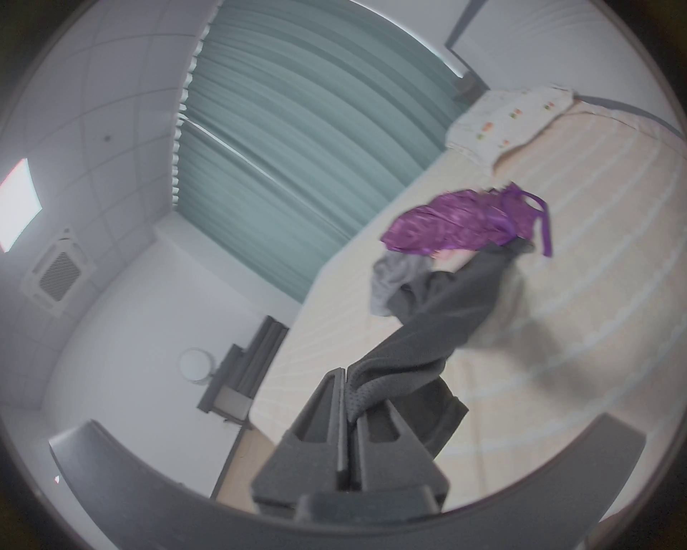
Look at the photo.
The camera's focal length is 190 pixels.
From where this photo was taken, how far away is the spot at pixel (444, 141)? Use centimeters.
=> 109.7 cm.
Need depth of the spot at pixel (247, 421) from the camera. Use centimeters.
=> 194.3 cm.
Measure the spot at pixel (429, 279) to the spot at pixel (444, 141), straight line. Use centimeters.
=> 138.6 cm.
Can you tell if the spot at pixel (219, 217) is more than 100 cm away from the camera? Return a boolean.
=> True
